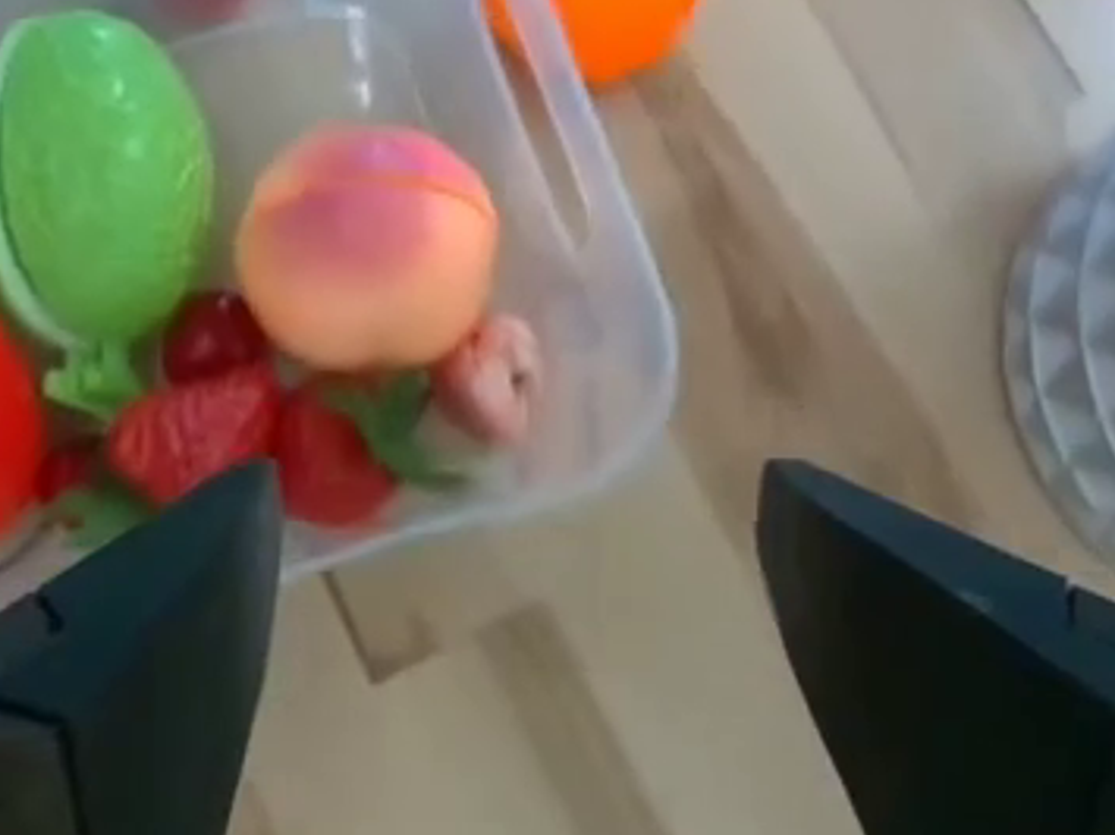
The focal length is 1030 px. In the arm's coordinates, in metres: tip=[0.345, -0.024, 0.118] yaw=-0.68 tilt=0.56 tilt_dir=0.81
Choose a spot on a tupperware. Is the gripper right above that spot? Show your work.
Tupperware: pixel (538, 177)
Going straight down, the gripper lands at: (472, 519)
Offset right in the image ≈ 0.016 m
Offset up in the image ≈ 0.081 m
Image right, in the arm's axes = (cos(yaw), sin(yaw)) = (cos(-0.68), sin(-0.68)) = (0.778, -0.629)
Image up, in the arm's axes = (-sin(yaw), cos(yaw)) = (0.629, 0.778)
Move = offset right * image right + offset up * image up = 0.016 * (0.778, -0.629) + 0.081 * (0.629, 0.778) = (0.063, 0.053) m
Goal = tip + move = (0.345, -0.024) + (0.063, 0.053) = (0.408, 0.029) m
Length of the move = sqrt(0.063^2 + 0.053^2) = 0.082 m
Lined up (within 0.02 m)? 0.082 >= 0.02, so no
